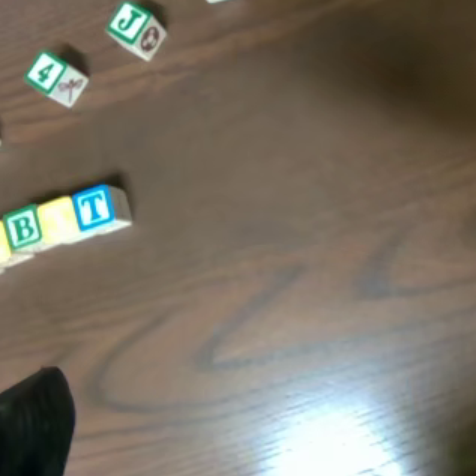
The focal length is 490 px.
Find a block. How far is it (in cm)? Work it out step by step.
Pixel: (54, 77)
Edges: (45, 95), (67, 63)
Apparent size = sqrt((67 - 45)**2 + (95 - 63)**2) = 39 px
Physical size ~ 3.1 cm
Depth = focal length * physical size / apparent size = 490 * 3.1 / 39 = 38.9 cm
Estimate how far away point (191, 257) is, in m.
0.390
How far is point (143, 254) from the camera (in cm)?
39.6
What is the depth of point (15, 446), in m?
0.077
